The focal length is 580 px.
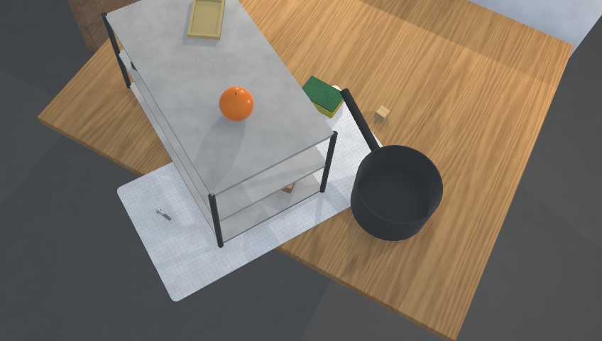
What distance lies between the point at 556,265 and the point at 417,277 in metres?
1.086

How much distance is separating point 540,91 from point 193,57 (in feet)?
3.163

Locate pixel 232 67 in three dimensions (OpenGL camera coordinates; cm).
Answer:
(-14.7, 22.0, -124.3)

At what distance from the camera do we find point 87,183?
2210 millimetres

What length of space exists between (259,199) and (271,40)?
0.574m

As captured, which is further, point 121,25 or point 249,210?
point 249,210

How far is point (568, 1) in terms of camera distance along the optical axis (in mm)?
1585

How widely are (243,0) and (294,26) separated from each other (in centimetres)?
17.5

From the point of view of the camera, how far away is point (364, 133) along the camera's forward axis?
4.490 feet

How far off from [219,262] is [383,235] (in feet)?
1.261

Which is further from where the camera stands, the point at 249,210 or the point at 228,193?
the point at 249,210

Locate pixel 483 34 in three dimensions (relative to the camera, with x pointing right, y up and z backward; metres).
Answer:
(0.532, 0.396, -1.689)

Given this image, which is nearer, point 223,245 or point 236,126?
point 236,126

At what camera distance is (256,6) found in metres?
1.685

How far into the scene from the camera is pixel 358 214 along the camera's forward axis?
1355 millimetres

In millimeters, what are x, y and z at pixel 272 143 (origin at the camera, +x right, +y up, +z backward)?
(-56, 53, -1164)

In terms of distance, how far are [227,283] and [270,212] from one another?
0.773 meters

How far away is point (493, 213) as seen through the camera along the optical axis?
4.685 ft

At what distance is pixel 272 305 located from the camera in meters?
2.040

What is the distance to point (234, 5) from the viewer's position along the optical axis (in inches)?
52.08

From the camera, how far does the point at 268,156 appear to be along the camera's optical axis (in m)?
1.150

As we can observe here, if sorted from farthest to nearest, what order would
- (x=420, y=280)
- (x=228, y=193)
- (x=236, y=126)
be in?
(x=420, y=280), (x=228, y=193), (x=236, y=126)

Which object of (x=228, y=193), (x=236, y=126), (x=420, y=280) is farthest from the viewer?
(x=420, y=280)
